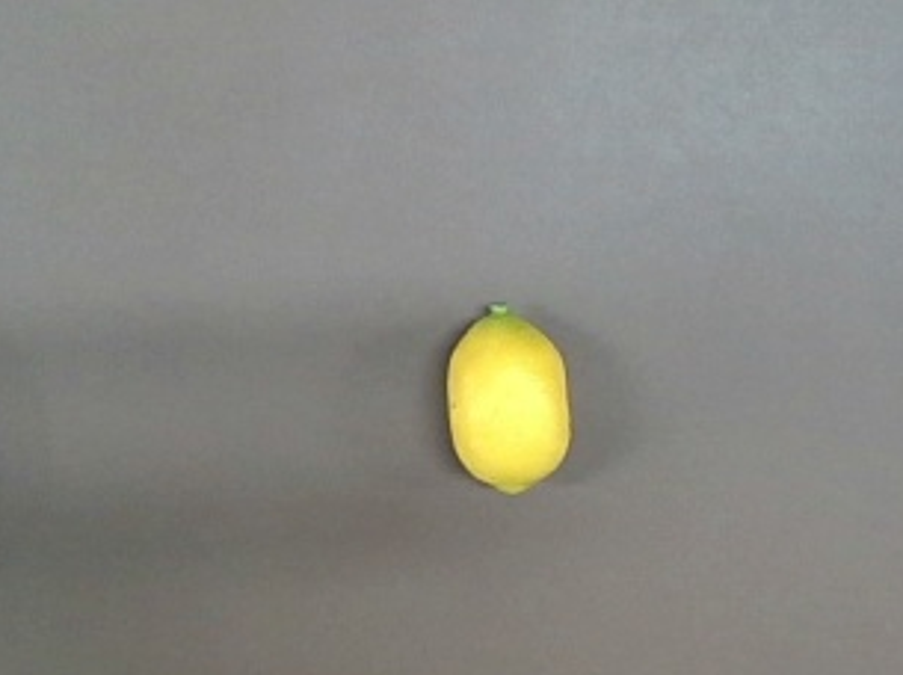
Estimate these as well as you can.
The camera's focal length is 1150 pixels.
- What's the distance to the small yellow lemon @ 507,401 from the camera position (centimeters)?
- 54.9 cm
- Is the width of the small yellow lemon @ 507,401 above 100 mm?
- no
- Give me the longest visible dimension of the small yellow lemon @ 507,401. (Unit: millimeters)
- 93 mm
